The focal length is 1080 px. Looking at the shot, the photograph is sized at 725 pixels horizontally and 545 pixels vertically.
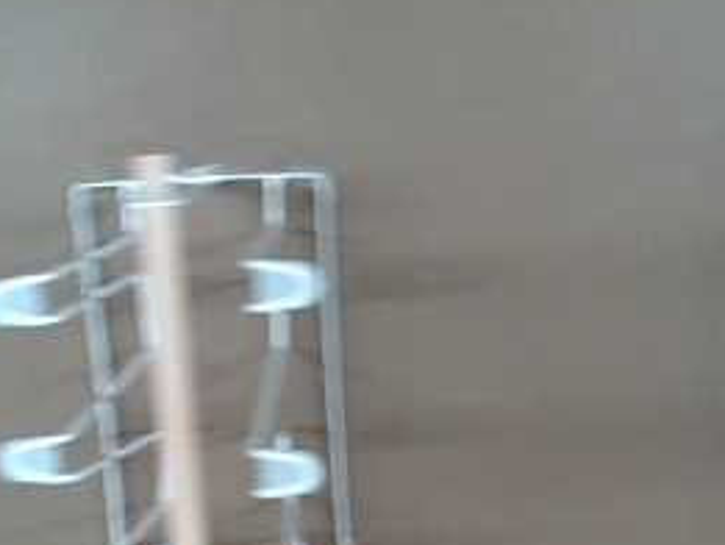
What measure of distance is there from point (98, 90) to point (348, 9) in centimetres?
13.8

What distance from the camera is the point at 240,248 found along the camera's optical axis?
1.953 ft

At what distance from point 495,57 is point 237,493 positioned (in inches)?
11.02

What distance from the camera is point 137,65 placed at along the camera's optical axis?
0.585 m

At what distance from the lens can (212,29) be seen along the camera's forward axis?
0.584 meters

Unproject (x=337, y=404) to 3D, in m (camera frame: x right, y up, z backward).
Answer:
(-0.014, -0.075, -0.605)

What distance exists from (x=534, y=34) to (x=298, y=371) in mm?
220

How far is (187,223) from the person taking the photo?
0.593 meters

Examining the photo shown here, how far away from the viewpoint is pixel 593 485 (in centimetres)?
61.7

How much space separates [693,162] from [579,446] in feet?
0.556

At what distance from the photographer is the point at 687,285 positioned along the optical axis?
0.606 meters

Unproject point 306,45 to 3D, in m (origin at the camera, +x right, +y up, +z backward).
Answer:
(-0.029, 0.117, -0.586)

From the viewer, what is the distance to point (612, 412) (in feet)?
2.010

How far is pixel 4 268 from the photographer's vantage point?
59.5 cm

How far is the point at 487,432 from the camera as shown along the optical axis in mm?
612

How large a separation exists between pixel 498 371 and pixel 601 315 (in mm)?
65

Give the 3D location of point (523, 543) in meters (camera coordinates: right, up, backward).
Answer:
(0.095, -0.160, -0.620)

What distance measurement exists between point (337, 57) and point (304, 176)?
6.4 centimetres
